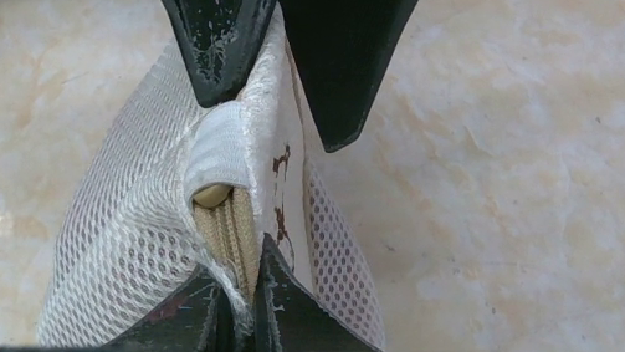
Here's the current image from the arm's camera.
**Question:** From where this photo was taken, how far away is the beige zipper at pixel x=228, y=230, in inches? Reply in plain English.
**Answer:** About 4.5 inches.

